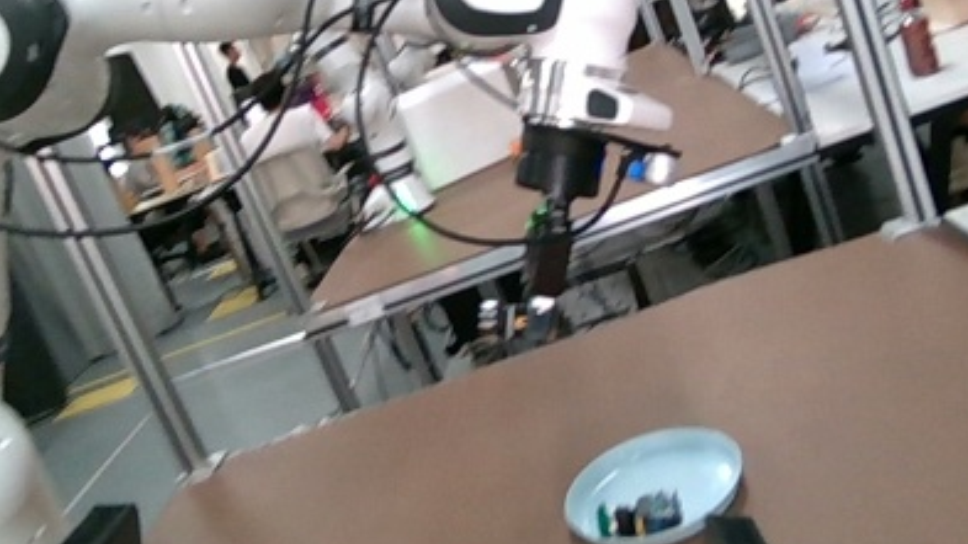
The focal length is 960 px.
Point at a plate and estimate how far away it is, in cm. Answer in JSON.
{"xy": [693, 464], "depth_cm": 97.3}
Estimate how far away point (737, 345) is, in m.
1.215
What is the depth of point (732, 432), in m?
1.029
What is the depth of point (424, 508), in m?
1.119
